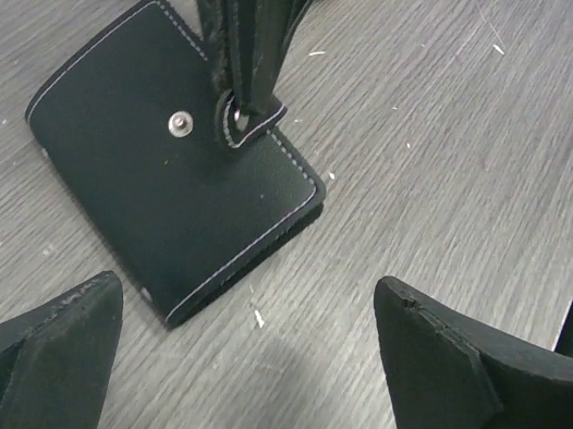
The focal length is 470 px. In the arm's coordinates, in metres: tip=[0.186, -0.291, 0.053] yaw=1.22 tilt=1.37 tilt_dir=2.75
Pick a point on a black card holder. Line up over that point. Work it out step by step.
Black card holder: at (193, 209)
Spot straight below the gripper: (230, 322)
Error right in the picture ~ -0.019 m
Error up in the picture ~ 0.028 m
Picture right, in the arm's axes = (cos(yaw), sin(yaw)) = (cos(1.22), sin(1.22)) = (0.344, 0.939)
Picture up, in the arm's axes = (-sin(yaw), cos(yaw)) = (-0.939, 0.344)
Move = error right * picture right + error up * picture up = -0.019 * (0.344, 0.939) + 0.028 * (-0.939, 0.344) = (-0.033, -0.008) m
Goal = tip + move = (0.186, -0.291) + (-0.033, -0.008) = (0.153, -0.299) m
Length of the move = sqrt((-0.033)**2 + (-0.008)**2) = 0.034 m
Already lined up (within 0.02 m)? 0.034 >= 0.02, so no
